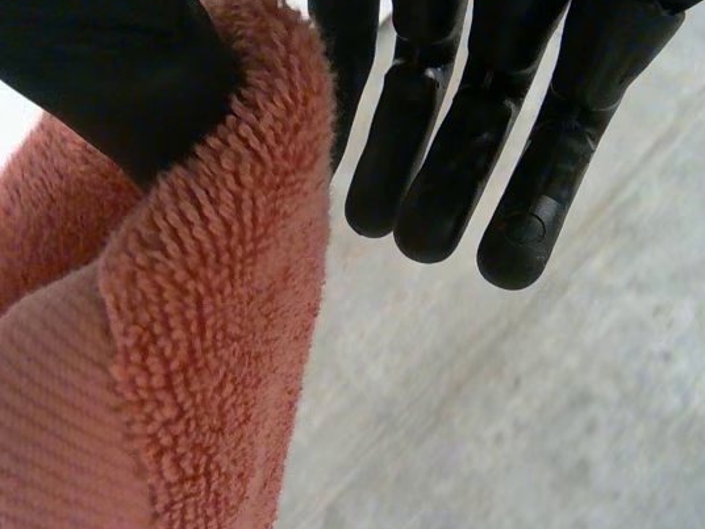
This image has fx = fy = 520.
From this vantage point, how far off is the spot at pixel (589, 498)?
1: 316 millimetres
2: 1217 millimetres
3: 2390 millimetres
4: 620 millimetres
4
From this vantage point, how far off is the spot at pixel (642, 209)?
1: 460 millimetres
2: 724 millimetres
3: 293 millimetres
4: 186 millimetres
2
From this vantage point, how far off is the spot at pixel (345, 228)?
1: 454 millimetres
2: 891 millimetres
2
From this vantage point, how far off is the spot at pixel (405, 409)?
1: 3090 millimetres
2: 739 millimetres
3: 1511 millimetres
2
From this vantage point, how far off is the spot at pixel (662, 254)?
1: 2072 millimetres
2: 401 millimetres
3: 1198 millimetres
4: 693 millimetres
4
From this vantage point, how far off is the spot at pixel (681, 403)?
1: 400 millimetres
2: 622 millimetres
2
How far apart, point to point, are the spot at pixel (345, 228) and the spot at pixel (662, 254)?
1: 136 millimetres
2: 206 millimetres
3: 313 millimetres
4: 476 millimetres
4
